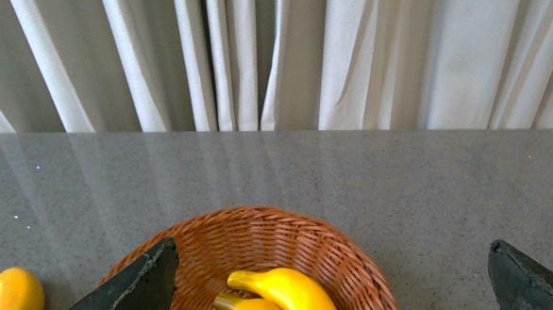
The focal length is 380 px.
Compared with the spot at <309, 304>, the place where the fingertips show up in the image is higher.
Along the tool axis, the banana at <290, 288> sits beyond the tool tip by 14.5 cm.
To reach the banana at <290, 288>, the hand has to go left.
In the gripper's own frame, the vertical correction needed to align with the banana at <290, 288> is 17.8 cm down.
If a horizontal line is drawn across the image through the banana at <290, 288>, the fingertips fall above it.
